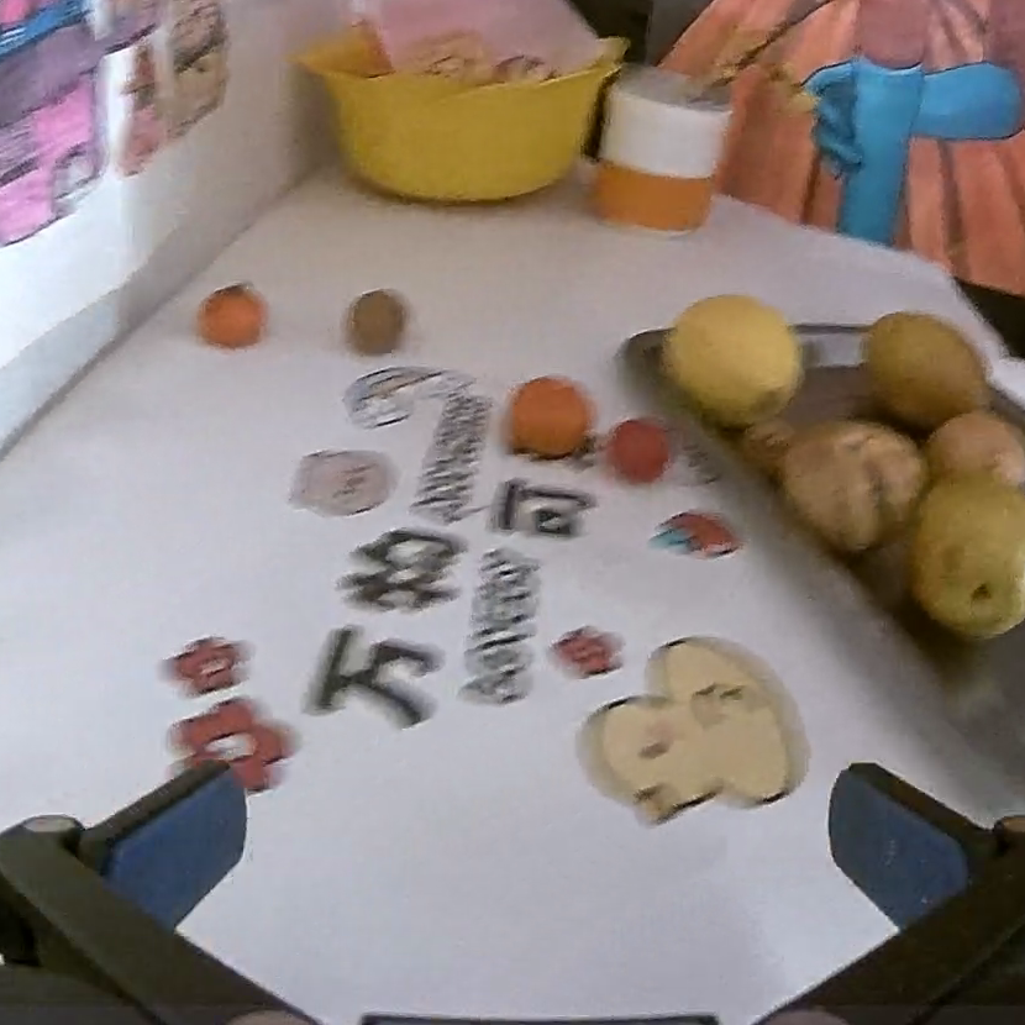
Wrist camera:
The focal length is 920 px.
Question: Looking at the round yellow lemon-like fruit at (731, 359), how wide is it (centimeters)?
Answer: approximately 5.7 centimeters

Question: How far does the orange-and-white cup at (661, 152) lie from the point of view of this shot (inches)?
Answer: approximately 21.4 inches

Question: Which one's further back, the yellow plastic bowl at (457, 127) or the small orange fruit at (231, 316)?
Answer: the yellow plastic bowl

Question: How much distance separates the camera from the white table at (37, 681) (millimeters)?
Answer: approximately 223 millimeters

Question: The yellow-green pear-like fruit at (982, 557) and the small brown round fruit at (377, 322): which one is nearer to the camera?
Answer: the yellow-green pear-like fruit

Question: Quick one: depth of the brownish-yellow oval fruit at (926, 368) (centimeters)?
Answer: approximately 38.4 centimeters

